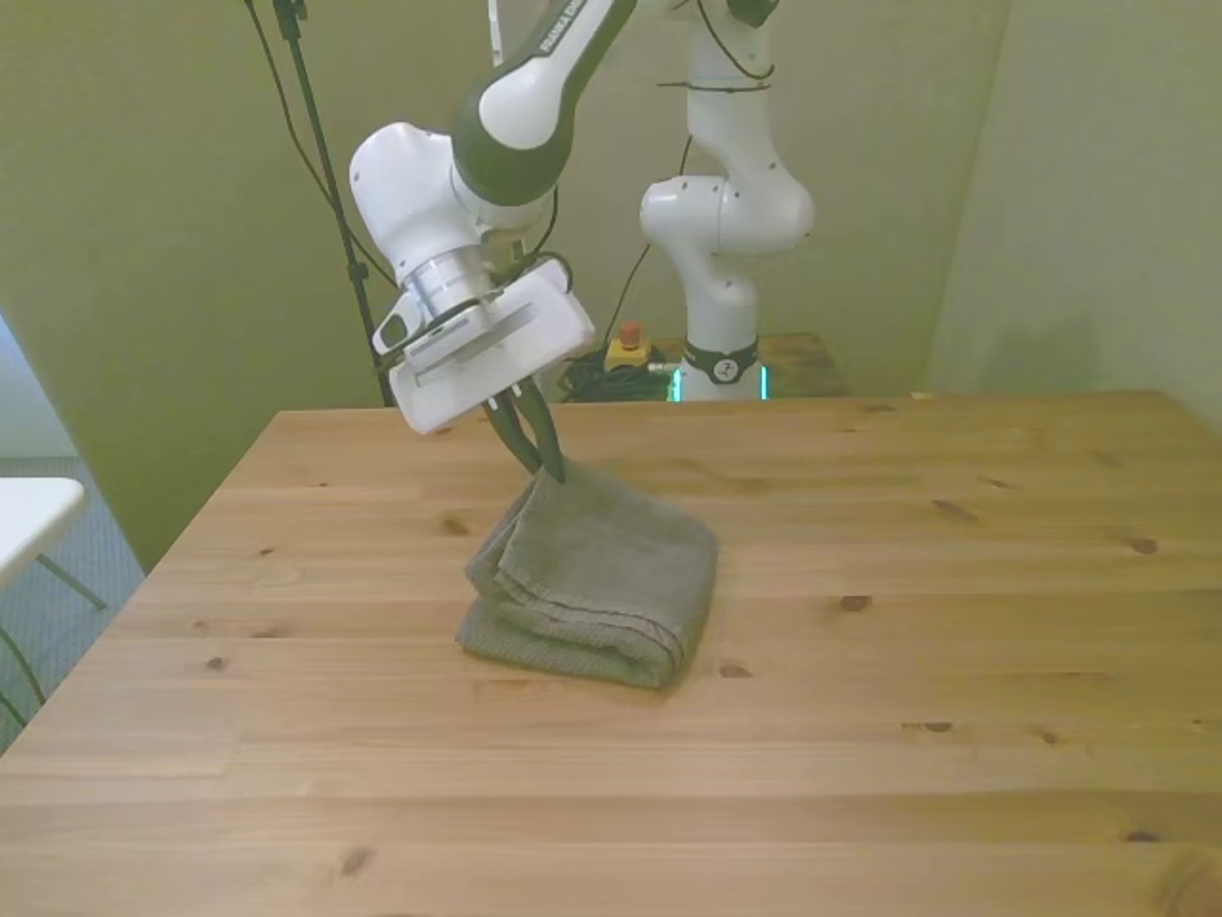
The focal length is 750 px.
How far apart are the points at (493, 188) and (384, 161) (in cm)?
11.4
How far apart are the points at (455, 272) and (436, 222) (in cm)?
4.8
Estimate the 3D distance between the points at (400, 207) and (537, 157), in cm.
13.5
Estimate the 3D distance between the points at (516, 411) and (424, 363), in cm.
9.9
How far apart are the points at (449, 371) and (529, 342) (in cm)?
8.4
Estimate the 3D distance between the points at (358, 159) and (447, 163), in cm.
7.9
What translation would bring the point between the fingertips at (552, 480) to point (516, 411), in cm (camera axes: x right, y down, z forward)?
-3.2, -6.4, -1.6
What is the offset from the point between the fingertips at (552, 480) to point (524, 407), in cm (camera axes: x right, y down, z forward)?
-2.5, -6.7, -1.8
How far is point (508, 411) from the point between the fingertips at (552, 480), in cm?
7.6
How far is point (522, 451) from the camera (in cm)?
69.9
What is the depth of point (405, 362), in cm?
69.9
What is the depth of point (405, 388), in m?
0.709
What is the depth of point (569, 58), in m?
0.628
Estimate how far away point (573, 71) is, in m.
0.626
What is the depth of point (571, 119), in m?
0.622
